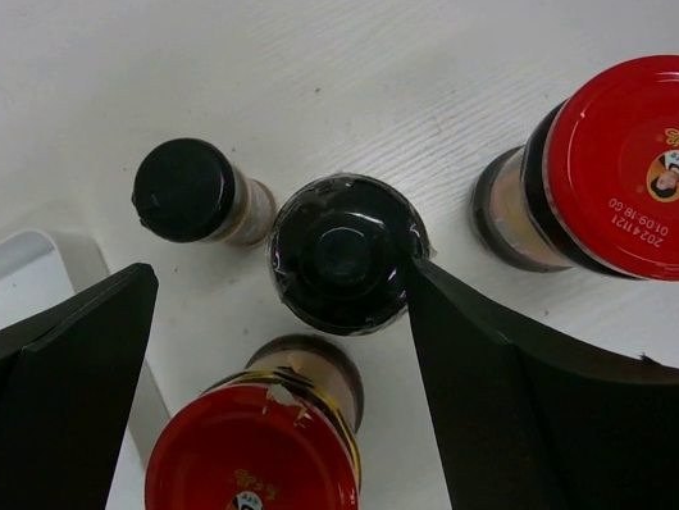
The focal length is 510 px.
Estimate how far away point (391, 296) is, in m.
0.169
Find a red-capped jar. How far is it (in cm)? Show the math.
Position in the image: (598, 195)
Edge pixels: (587, 83), (587, 268)
Apparent size = 268 - 83 = 185 px
True size ~ 5.7 cm
Distance = focal length * true size / apparent size = 510 * 5.7 / 185 = 15.7 cm
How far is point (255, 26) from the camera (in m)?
0.308
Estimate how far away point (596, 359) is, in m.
0.075
